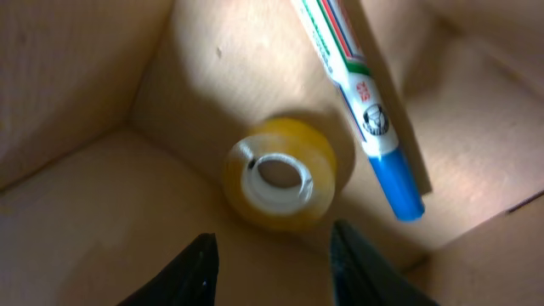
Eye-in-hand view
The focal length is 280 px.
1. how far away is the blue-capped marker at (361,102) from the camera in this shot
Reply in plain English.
That's 11.3 cm.
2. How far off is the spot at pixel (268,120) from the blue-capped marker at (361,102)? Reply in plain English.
My estimate is 4.6 cm.
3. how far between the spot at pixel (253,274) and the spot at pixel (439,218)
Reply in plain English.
Estimated: 10.0 cm.
